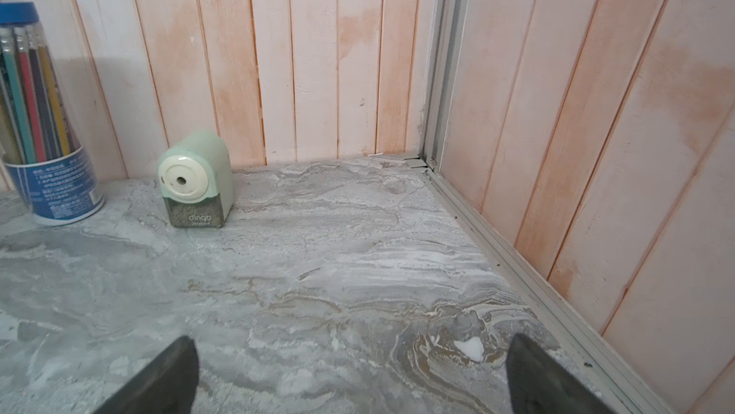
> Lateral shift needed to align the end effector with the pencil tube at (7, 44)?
11.8 inches to the left
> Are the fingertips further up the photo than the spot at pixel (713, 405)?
yes
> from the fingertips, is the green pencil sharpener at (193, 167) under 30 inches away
yes
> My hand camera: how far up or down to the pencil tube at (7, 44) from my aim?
2.3 inches up
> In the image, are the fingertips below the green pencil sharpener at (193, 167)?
yes
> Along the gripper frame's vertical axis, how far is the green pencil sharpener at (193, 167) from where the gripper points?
1.9 inches down
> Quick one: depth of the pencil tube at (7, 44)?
10.7 inches
